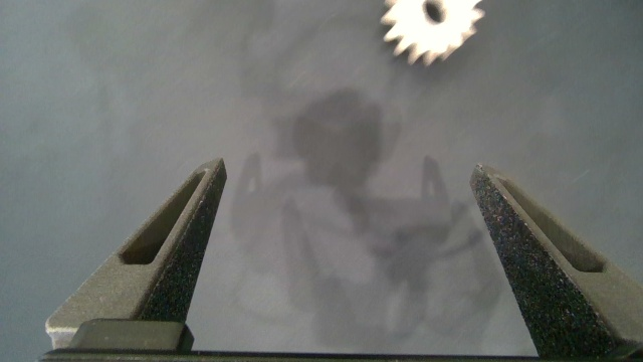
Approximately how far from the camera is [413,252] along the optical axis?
0.205 m

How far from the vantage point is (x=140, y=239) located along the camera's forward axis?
8.4 centimetres

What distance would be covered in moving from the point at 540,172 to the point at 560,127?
0.029m

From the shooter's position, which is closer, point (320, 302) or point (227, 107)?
point (227, 107)

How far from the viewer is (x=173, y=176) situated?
19.1 cm

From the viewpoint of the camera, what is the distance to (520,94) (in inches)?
7.38

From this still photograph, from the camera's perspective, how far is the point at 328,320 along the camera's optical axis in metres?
0.212

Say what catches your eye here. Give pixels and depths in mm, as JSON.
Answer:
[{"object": "loose gear", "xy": [432, 25], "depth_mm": 155}]

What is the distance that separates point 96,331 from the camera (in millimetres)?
61

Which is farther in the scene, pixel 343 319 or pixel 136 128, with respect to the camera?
pixel 343 319

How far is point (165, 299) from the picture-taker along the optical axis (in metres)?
0.076

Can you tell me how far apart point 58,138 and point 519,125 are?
0.268 meters

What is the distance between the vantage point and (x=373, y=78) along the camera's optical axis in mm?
183

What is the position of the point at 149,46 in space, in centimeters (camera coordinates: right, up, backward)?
(-9.4, 7.3, -17.7)

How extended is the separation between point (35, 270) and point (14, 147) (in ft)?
0.250

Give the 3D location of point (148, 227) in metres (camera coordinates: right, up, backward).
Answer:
(-0.046, -0.013, -0.087)

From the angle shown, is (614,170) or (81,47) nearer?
(81,47)

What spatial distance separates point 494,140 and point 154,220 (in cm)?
18.4
